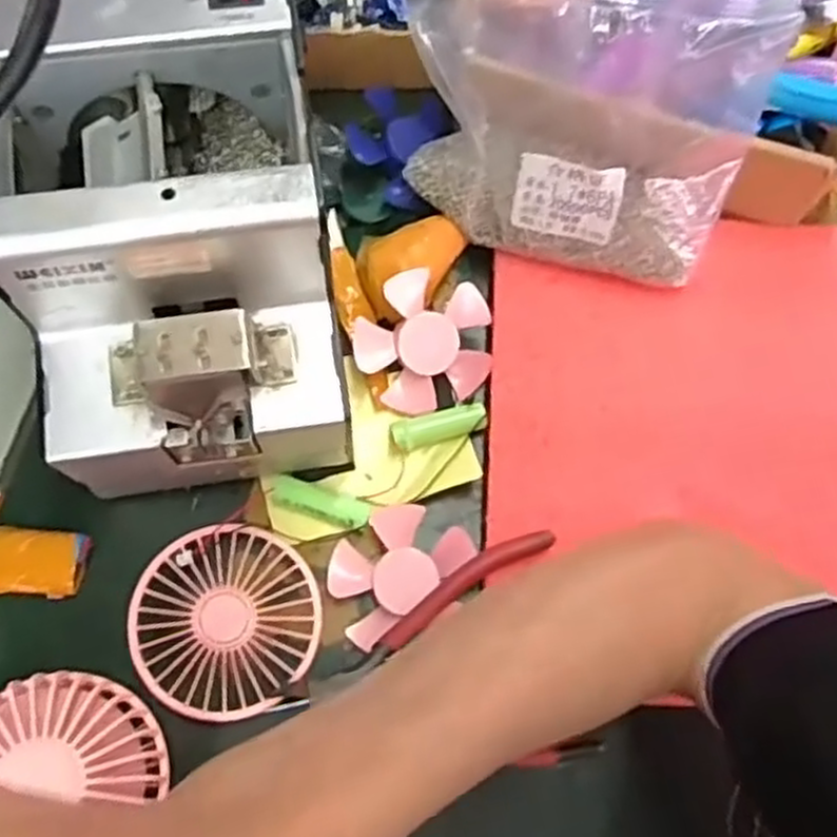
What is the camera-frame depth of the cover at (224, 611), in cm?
38.7
